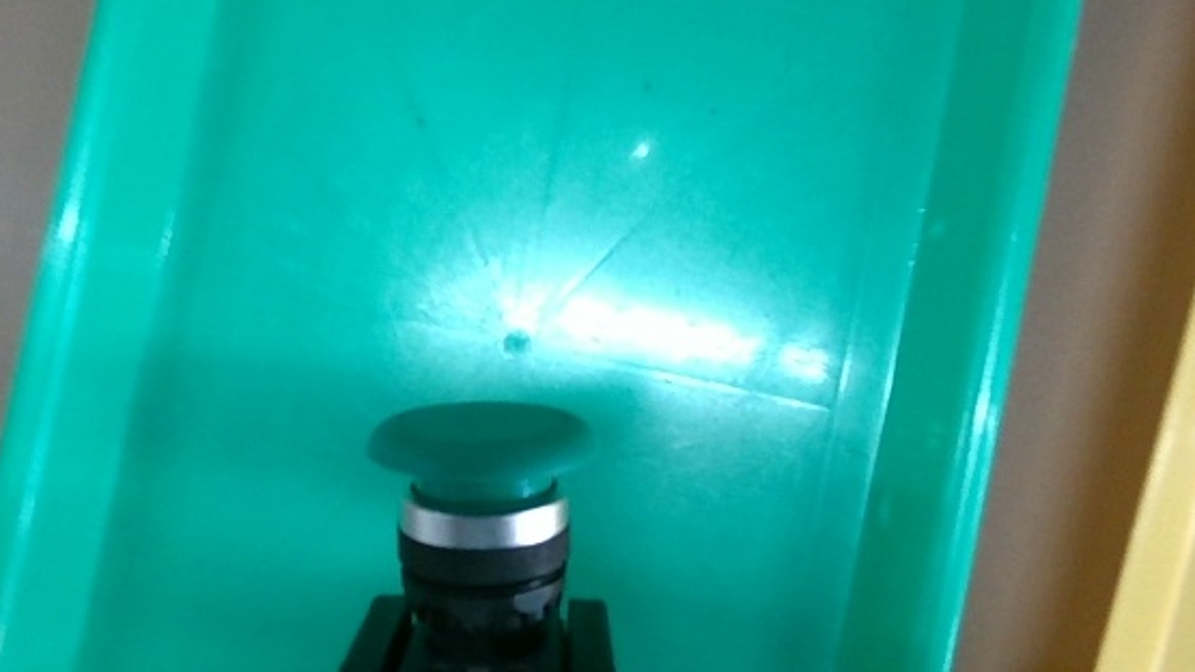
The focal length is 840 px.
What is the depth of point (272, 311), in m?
0.24
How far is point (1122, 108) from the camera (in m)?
0.23
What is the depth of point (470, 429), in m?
0.15
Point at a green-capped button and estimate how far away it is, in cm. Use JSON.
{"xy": [481, 449], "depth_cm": 14.3}
